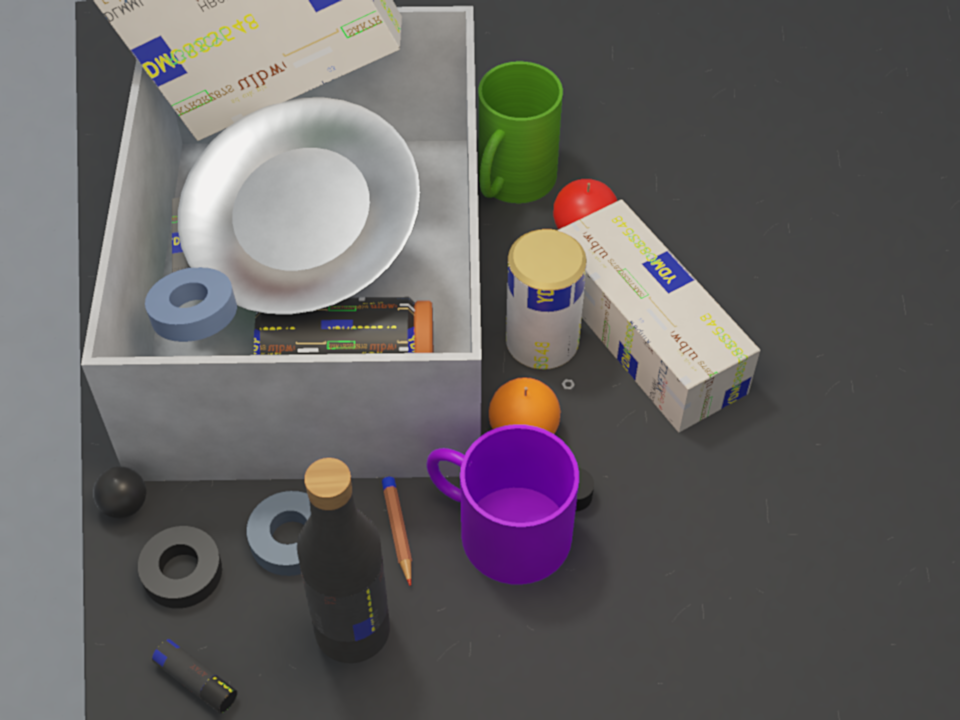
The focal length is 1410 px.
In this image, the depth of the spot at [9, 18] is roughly 2.60 meters.
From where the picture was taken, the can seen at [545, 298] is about 1.18 meters away.
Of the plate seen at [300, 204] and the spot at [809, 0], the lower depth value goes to the plate seen at [300, 204].
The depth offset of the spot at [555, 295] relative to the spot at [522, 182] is -0.18 meters.
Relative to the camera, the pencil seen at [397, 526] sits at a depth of 1.16 meters.
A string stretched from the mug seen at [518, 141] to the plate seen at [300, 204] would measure 0.23 meters.
